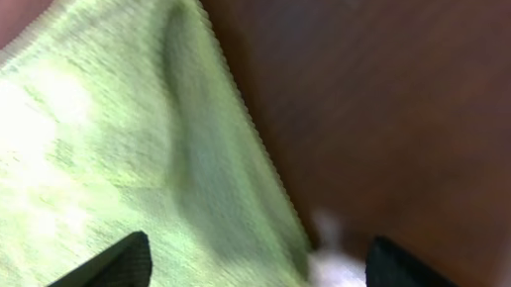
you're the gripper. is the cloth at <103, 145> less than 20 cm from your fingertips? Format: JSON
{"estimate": true}
